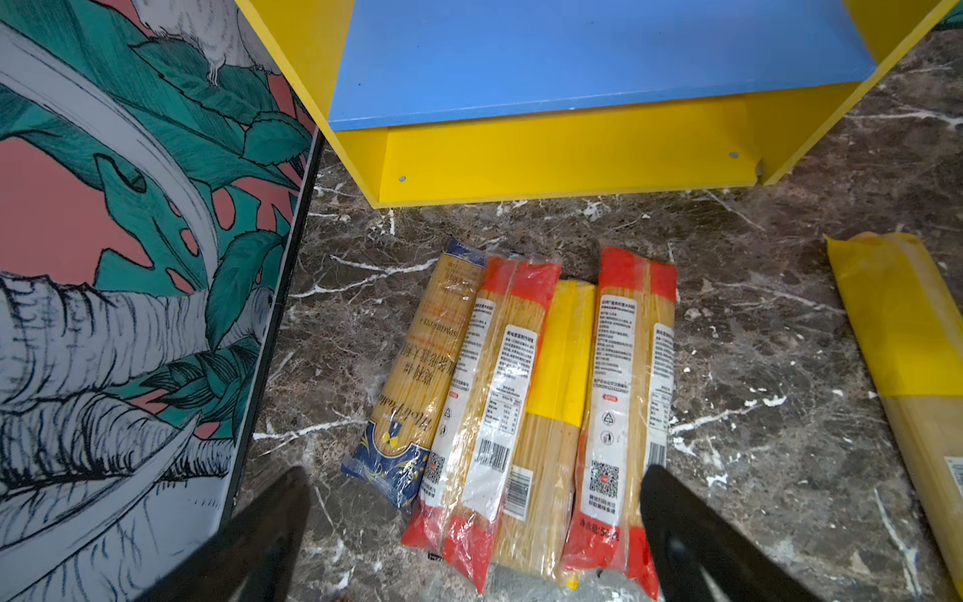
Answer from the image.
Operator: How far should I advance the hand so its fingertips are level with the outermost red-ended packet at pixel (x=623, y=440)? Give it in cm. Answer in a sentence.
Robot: To be level with the outermost red-ended packet at pixel (x=623, y=440), the gripper must still advance 14.8 cm.
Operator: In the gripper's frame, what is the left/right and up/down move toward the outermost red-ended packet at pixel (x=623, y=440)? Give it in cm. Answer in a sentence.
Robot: To line the gripper up with the outermost red-ended packet at pixel (x=623, y=440) in its own frame, it should move 13.3 cm right and 15.6 cm down.
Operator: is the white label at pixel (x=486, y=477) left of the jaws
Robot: nope
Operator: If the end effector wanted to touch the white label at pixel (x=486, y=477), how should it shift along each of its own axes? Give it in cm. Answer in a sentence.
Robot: The fingertips will meet the white label at pixel (x=486, y=477) after a gripper-frame move of 1.3 cm right, 19.0 cm down and 13.9 cm forward.
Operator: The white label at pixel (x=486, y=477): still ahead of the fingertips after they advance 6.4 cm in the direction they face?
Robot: yep
